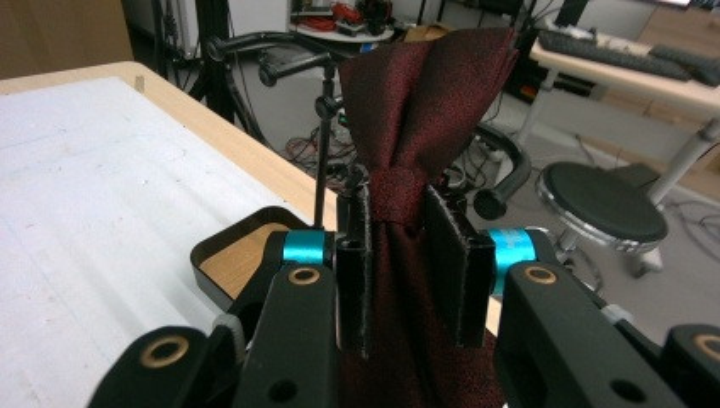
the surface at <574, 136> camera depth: 222 cm
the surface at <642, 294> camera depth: 133 cm
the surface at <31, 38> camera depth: 146 cm
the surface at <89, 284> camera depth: 29 cm
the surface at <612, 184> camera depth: 100 cm
